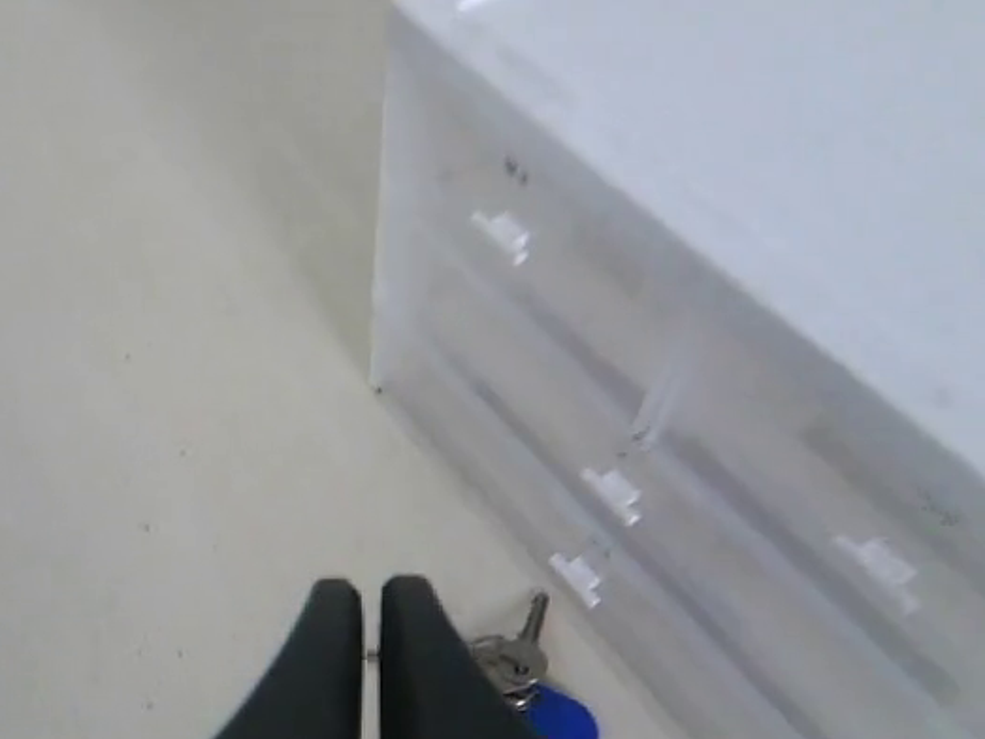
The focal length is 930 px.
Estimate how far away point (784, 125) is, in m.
0.336
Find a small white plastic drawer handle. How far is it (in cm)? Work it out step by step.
Location: (505, 234)
Edge pixels: (486, 214), (528, 255)
Size in pixels = √((528 - 486)² + (255 - 214)²) = 59 px
Real size ≈ 2.4 cm
Depth = focal length × real size / size in pixels = 930 × 2.4 / 59 = 37.8 cm
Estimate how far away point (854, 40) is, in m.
0.371
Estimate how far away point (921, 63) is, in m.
0.362
